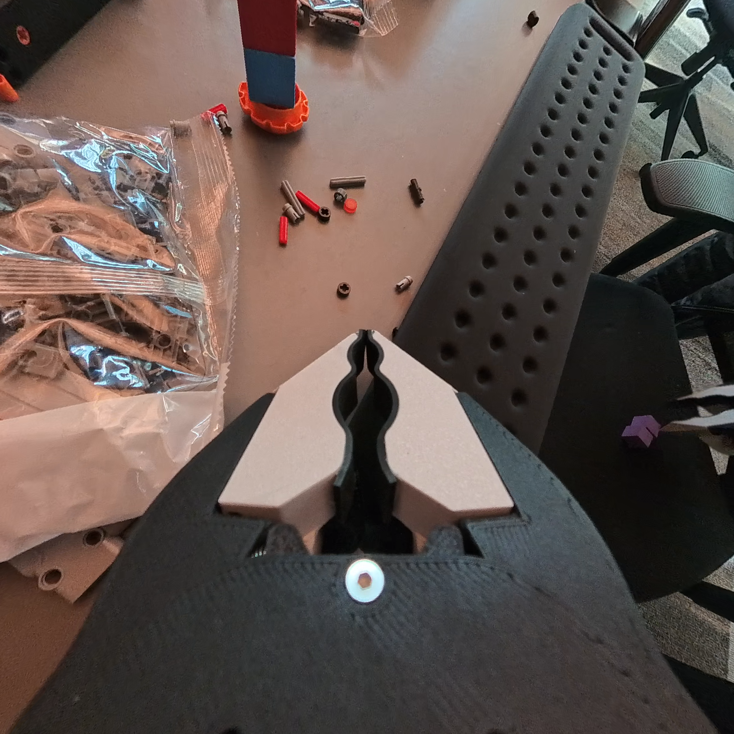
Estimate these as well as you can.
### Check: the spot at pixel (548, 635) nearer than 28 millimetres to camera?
no

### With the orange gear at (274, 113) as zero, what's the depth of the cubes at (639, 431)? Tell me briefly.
306 millimetres.

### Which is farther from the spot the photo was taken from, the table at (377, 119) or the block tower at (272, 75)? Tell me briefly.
The table.

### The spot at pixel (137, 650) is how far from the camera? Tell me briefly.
About 42 millimetres from the camera.

